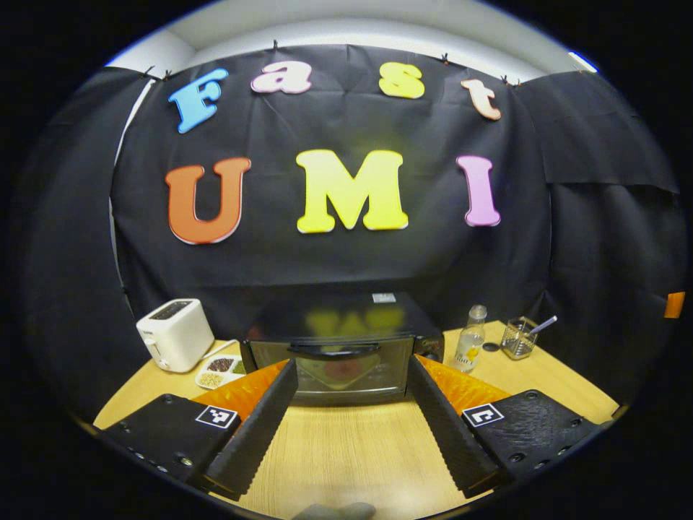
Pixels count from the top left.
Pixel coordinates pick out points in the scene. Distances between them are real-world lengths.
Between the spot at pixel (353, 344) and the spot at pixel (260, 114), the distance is 30.6 inches.
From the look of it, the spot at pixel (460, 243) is 26.8 inches from the camera.
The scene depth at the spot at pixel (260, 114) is 22.4 inches.
